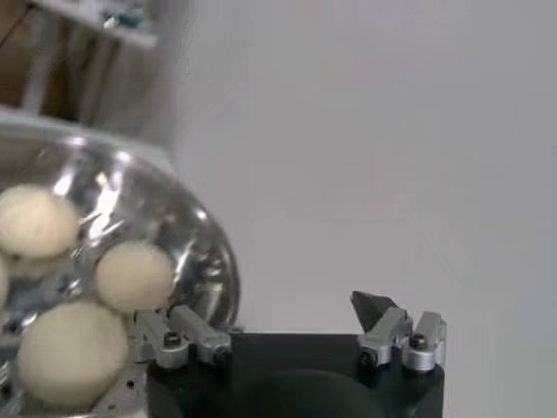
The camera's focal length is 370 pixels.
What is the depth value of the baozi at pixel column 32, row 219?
about 325 mm
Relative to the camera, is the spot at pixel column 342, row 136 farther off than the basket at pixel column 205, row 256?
yes
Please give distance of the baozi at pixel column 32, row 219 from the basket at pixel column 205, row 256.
about 164 mm
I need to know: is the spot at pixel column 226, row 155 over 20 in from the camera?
yes
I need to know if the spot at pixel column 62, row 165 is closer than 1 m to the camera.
yes
